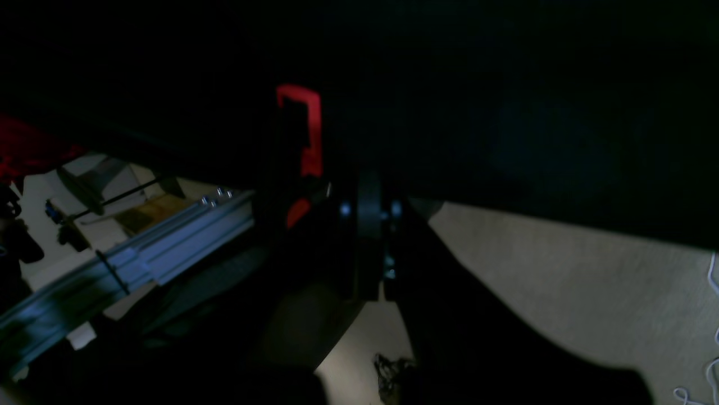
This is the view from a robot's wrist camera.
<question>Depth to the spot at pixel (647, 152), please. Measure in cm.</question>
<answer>9.0</answer>
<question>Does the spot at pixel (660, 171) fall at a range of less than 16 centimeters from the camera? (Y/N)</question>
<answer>Y</answer>
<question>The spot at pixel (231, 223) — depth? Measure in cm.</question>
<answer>40.5</answer>
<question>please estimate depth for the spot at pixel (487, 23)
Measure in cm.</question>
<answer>9.9</answer>
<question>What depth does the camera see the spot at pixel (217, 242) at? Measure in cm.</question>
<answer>39.1</answer>
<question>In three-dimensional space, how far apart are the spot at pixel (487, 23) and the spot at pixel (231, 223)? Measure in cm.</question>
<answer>38.4</answer>
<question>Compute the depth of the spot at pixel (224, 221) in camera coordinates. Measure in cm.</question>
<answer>39.9</answer>
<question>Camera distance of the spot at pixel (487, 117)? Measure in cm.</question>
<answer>11.2</answer>
